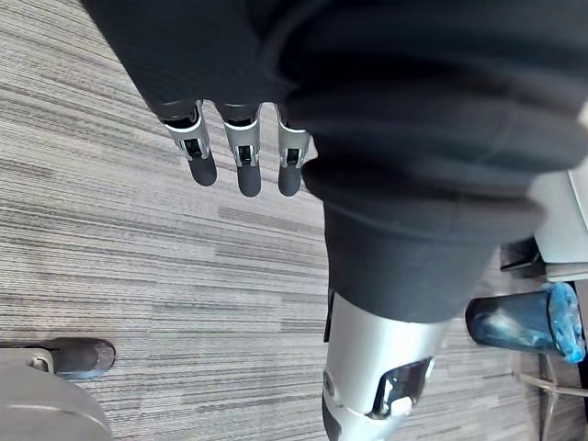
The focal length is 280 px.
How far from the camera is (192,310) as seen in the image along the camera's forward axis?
555mm

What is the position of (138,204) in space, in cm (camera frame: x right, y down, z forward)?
(-31.1, -4.7, 53.4)

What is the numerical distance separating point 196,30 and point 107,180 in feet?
1.84

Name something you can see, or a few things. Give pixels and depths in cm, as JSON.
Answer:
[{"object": "small bin", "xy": [523, 320], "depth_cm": 94.5}]

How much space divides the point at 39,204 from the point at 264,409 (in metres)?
0.57

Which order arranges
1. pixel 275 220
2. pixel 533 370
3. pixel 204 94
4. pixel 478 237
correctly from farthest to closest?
1. pixel 533 370
2. pixel 275 220
3. pixel 204 94
4. pixel 478 237

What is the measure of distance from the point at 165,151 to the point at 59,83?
204 mm

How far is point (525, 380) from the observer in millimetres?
1116

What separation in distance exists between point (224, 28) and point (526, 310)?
1228 millimetres

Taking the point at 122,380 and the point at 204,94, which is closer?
the point at 204,94

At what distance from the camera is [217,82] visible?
0.273 feet

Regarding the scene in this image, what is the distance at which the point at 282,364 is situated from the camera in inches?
24.75

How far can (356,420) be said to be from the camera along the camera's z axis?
0.332 ft

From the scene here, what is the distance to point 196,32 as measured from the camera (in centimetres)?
6.7

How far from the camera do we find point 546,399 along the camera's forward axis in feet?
3.85

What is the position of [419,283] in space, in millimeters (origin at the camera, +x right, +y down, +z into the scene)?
(30, 14, 71)

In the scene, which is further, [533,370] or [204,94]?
[533,370]

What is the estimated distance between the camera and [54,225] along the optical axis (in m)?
0.47
